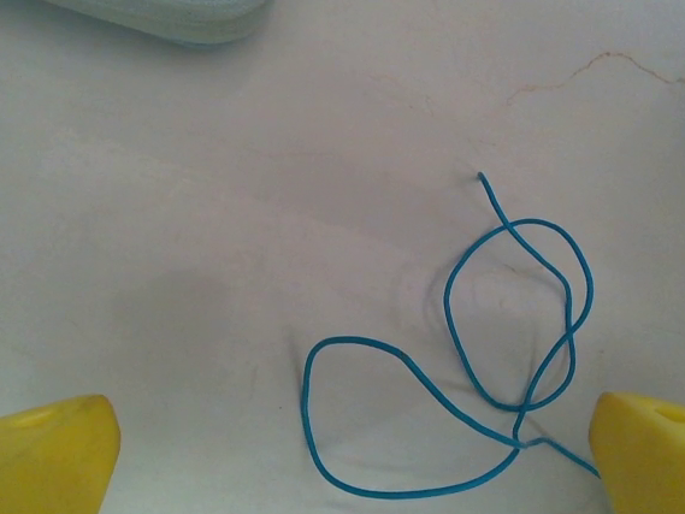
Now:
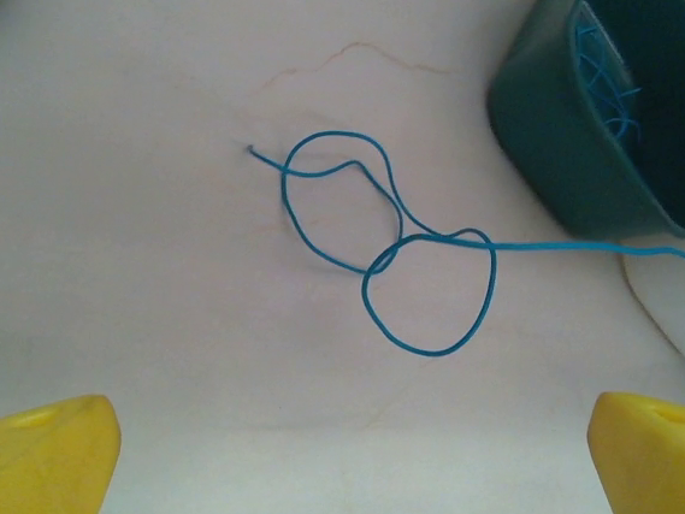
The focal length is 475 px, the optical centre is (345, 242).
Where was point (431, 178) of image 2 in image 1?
[678, 220]
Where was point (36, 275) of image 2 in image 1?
[266, 298]
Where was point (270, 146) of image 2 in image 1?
[496, 173]
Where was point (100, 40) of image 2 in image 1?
[343, 56]
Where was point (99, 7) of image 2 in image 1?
[344, 21]
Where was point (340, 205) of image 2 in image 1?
[567, 246]
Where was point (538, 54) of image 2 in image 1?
out of view
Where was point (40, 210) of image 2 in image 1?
[274, 232]
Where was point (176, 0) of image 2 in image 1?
[418, 10]
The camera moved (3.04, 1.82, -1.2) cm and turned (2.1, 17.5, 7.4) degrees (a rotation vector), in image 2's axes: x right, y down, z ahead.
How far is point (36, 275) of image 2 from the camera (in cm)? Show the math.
Same point in image 1: (266, 298)
Lens distortion: small
With the camera's turn undone = (266, 298) rotated by (-2.1, -17.5, -7.4) degrees = (113, 344)
Shift in x = 113 - 36 = 77 px
Pixels from centre = 113 - 345 = -232 px
Depth = (focal length * move right - pixels from centre * move ahead) / shift = (475 * 3.04 - (-232) * (-1.2)) / 77 = (1444 - 278.4) / 77 = 1165.6 / 77 = 15.1 cm
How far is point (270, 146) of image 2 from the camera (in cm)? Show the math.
Same point in image 1: (496, 173)
Lens distortion: small
With the camera's turn undone = (496, 173) rotated by (-2.1, -17.5, -7.4) degrees = (338, 185)
Shift in x = 338 - 270 = 68 px
Pixels from centre = 338 - 345 = -7 px
Depth = (focal length * move right - pixels from centre * move ahead) / shift = (475 * 3.04 - (-7) * (-1.2)) / 68 = (1444 - 8.4) / 68 = 1435.6 / 68 = 21.1 cm
